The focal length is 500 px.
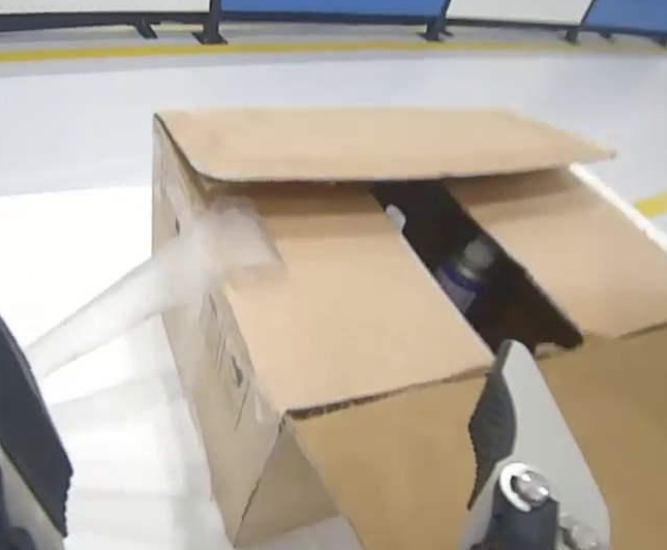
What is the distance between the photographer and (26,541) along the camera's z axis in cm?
6.5

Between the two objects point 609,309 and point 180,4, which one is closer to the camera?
point 609,309

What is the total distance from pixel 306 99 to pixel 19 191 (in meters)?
1.210

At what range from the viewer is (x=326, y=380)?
0.681ft

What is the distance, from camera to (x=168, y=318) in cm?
37.3

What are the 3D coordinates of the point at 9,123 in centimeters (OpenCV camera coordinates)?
(-107.0, -51.6, 152.3)

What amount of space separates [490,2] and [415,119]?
10.616 ft

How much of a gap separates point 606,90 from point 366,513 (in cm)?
349.7

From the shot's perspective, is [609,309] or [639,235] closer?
[609,309]

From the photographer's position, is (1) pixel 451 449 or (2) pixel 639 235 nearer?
(1) pixel 451 449

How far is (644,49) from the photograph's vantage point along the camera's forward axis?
4.029m

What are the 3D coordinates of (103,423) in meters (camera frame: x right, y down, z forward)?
(-0.161, 0.105, 0.321)

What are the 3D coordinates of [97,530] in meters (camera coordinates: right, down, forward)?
(-0.144, 0.158, 0.272)

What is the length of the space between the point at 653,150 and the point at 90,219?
286.5 cm

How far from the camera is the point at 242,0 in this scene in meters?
2.341

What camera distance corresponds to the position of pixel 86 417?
12.63 inches

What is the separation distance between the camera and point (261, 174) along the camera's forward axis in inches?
10.31

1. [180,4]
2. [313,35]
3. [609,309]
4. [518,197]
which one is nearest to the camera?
[609,309]

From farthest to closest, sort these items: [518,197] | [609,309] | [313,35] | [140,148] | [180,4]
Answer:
[313,35], [180,4], [140,148], [518,197], [609,309]

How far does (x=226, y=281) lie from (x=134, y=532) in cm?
17.9

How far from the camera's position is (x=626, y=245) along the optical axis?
37.2 cm

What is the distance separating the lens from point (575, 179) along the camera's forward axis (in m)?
0.423

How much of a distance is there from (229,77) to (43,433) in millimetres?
2199
